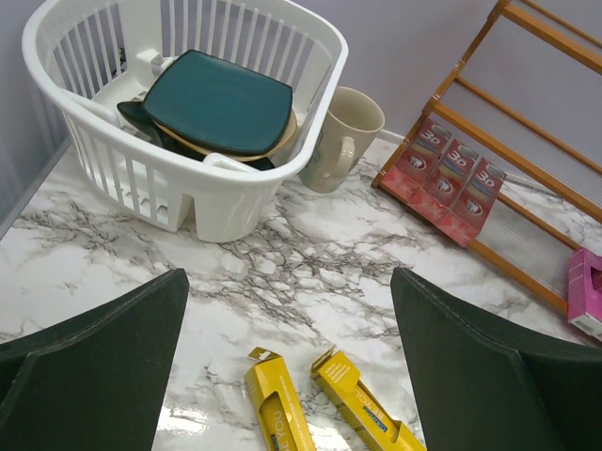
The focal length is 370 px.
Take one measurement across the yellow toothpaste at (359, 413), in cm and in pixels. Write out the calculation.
True span ≈ 3.9 cm
Edge pixels: (349, 423), (376, 400)
Span in the image = √((376 − 349)² + (423 − 400)²) = 35 px
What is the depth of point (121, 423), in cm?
9.4
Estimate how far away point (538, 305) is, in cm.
59.3
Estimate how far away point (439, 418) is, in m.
0.099
